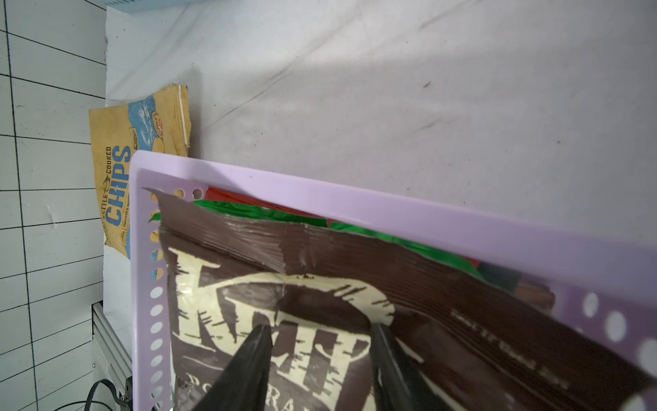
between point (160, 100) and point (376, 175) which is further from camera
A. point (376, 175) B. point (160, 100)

B

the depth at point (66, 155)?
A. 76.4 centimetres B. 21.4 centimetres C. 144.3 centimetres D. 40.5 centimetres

D

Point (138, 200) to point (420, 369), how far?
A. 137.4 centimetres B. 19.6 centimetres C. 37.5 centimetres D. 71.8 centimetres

B

